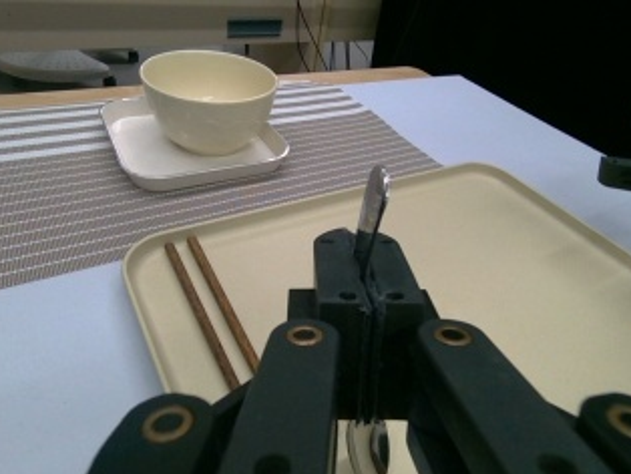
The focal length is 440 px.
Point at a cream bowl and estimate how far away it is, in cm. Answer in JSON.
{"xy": [212, 87], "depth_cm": 44.1}
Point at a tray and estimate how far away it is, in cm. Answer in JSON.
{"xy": [163, 167], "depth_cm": 38.5}
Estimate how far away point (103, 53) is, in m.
1.96
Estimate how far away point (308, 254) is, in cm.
32.6
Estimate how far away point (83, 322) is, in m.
0.26
